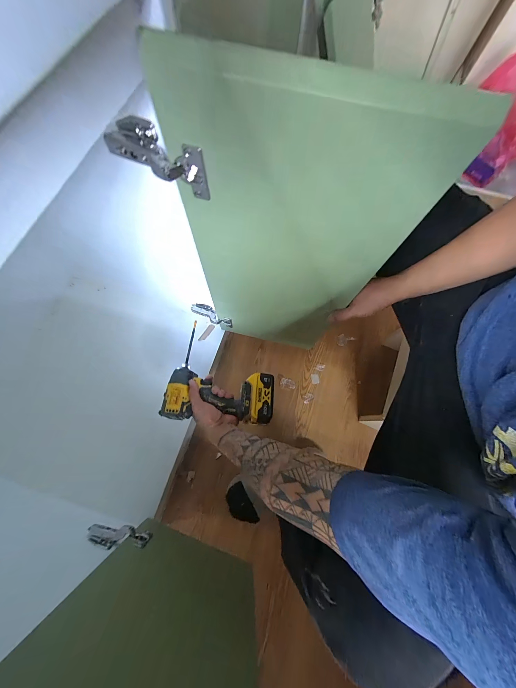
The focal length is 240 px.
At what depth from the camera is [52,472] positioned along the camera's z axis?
0.547 metres

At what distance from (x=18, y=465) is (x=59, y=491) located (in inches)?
4.35

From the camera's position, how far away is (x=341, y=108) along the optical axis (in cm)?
19.1

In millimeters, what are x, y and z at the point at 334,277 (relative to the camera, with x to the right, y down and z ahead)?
(124, -108, 391)

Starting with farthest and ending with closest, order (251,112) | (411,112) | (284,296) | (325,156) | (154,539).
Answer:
(154,539)
(284,296)
(325,156)
(251,112)
(411,112)

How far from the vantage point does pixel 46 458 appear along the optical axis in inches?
22.09

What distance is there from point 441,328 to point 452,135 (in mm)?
286

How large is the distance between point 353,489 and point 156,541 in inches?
20.95

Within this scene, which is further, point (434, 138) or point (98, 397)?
point (98, 397)

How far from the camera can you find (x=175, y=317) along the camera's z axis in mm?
787

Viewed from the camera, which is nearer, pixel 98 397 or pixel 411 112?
pixel 411 112

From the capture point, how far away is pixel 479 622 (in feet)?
0.443

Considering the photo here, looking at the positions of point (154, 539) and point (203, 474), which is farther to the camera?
point (203, 474)

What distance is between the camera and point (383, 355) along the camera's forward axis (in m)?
0.861

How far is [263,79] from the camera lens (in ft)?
0.608

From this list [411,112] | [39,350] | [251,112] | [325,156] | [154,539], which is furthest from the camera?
[39,350]

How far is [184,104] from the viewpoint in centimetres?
21.2

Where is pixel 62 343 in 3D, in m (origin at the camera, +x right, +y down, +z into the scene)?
(-0.580, -0.001, 0.713)

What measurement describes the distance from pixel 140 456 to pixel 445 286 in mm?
756

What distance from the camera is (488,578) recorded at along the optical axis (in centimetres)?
13.8

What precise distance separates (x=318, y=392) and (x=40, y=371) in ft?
2.672

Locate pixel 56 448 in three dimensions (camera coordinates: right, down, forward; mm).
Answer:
(-487, 251, 581)

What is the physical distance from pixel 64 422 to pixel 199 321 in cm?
44.2
